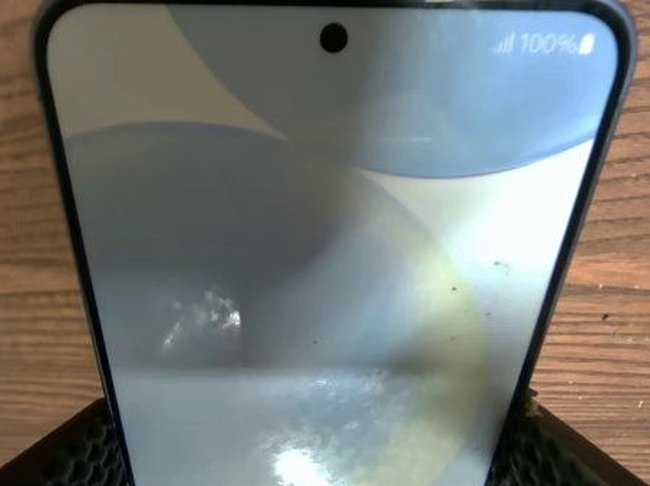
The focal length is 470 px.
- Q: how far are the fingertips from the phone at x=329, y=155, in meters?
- ~0.059 metres
